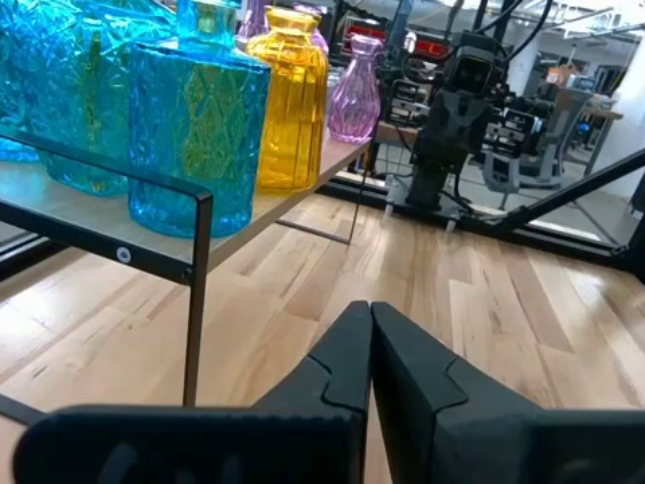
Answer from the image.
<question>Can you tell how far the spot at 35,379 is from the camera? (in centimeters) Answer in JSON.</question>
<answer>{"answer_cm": 29.9}</answer>
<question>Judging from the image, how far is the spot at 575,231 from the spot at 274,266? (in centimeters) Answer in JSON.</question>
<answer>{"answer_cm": 58.8}</answer>
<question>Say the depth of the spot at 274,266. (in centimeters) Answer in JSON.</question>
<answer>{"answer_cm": 50.6}</answer>
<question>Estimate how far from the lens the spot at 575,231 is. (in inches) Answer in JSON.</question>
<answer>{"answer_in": 30.7}</answer>
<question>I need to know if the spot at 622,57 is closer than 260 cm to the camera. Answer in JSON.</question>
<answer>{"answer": false}</answer>
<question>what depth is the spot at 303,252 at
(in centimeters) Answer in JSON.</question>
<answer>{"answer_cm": 55.2}</answer>
